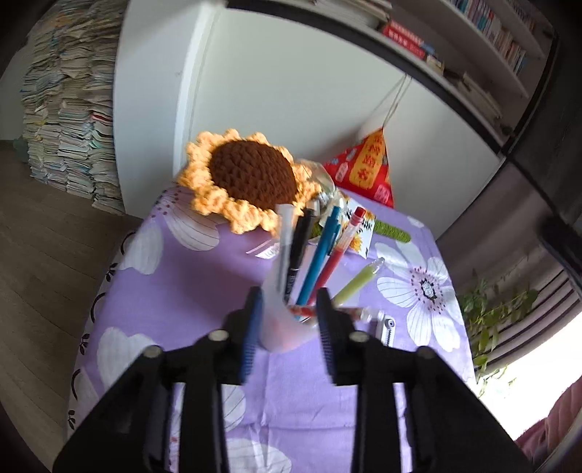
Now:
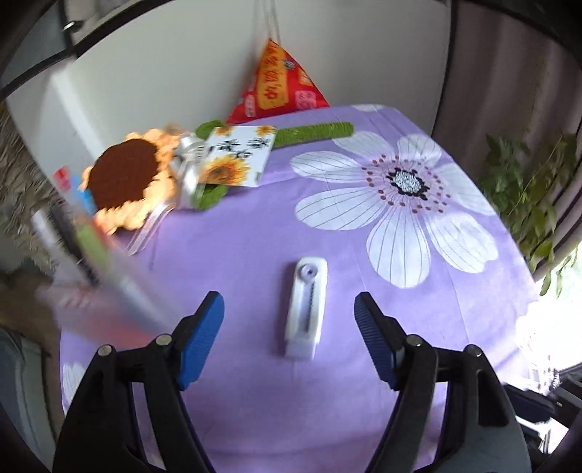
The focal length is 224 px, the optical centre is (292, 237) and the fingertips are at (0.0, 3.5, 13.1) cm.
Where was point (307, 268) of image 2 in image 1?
[390, 321]
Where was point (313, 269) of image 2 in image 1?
[392, 322]
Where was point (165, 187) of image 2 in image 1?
[296, 215]
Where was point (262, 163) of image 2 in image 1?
[369, 243]
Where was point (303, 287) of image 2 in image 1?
[386, 331]
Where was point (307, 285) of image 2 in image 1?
[387, 330]
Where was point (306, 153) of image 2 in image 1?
[382, 244]
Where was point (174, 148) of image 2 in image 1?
[318, 192]
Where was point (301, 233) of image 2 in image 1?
[379, 298]
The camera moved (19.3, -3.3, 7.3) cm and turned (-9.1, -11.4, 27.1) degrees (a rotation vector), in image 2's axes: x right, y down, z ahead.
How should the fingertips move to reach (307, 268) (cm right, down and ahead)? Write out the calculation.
Match in image 1: (390, 321)
Lens distortion: too large to triangulate
Depth ≈ 16.3 cm
Right of the camera = (x − centre x) × depth / focal length = (307 − 292) × 16.3 / 224 = 1.1 cm
Down from the camera = (y − centre y) × depth / focal length = (268 − 237) × 16.3 / 224 = 2.3 cm
From the fingertips = (right, down, depth) − fingertips = (1.1, 2.3, 16.3) − (0.0, 3.5, 13.1) = (1.1, -1.2, 3.2) cm
Would the fingertips close on that exact spot? no
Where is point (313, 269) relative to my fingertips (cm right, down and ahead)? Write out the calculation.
Match in image 1: (392, 322)
Lens distortion: too large to triangulate
Depth ≈ 16.3 cm
Right of the camera = (x − centre x) × depth / focal length = (313 − 292) × 16.3 / 224 = 1.5 cm
Down from the camera = (y − centre y) × depth / focal length = (269 − 237) × 16.3 / 224 = 2.3 cm
From the fingertips = (right, down, depth) − fingertips = (1.5, 2.3, 16.3) − (0.0, 3.5, 13.1) = (1.5, -1.2, 3.2) cm
Would the fingertips close on that exact spot? no
